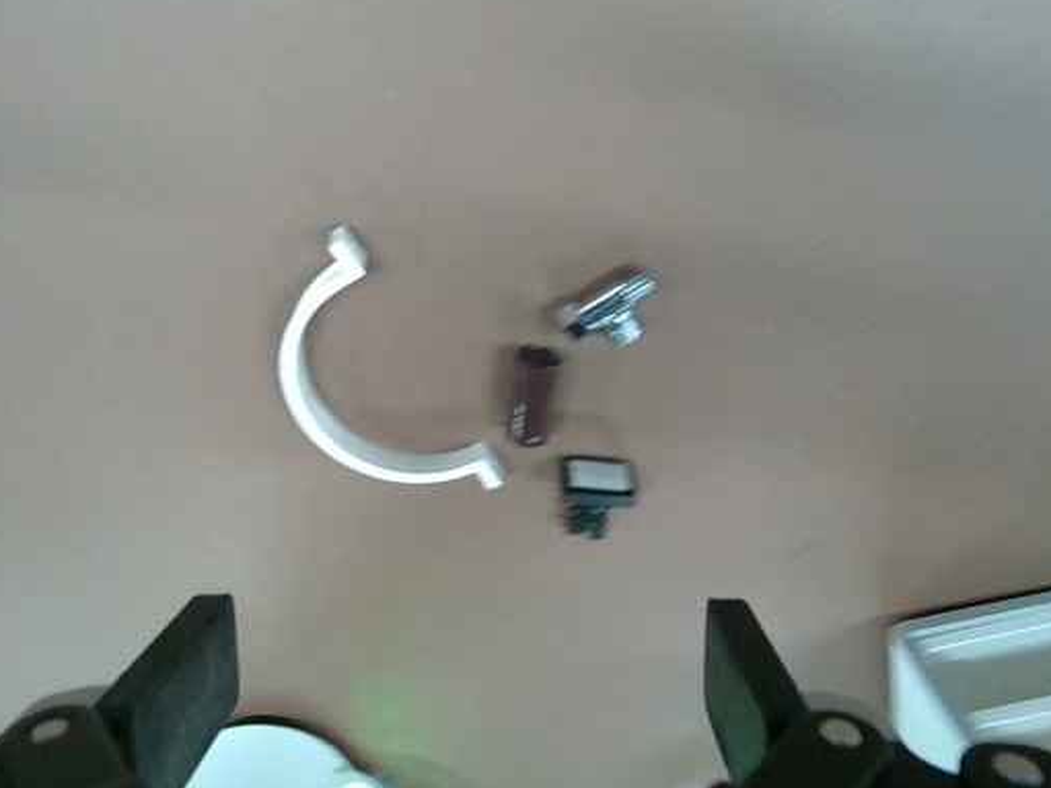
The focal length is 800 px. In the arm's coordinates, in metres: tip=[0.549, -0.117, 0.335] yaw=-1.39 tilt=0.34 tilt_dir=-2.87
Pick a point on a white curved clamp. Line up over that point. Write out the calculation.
White curved clamp: pixel (334, 437)
Where the gripper would land: (483, 209)
Offset right in the image ≈ -0.103 m
Offset up in the image ≈ -0.148 m
Image right, in the arm's axes = (cos(yaw), sin(yaw)) = (cos(-1.39), sin(-1.39)) = (0.180, -0.984)
Image up, in the arm's axes = (-sin(yaw), cos(yaw)) = (0.984, 0.180)
Move = offset right × image right + offset up × image up = -0.103 × (0.180, -0.984) + (-0.148) × (0.984, 0.180) = (-0.164, 0.075) m
Target = tip + move = (0.549, -0.117) + (-0.164, 0.075) = (0.385, -0.042) m
Length of the move = √((-0.164)² + 0.075²) = 0.180 m
Lined up before the move (within 0.02 m)? 0.180 ≥ 0.02, so no
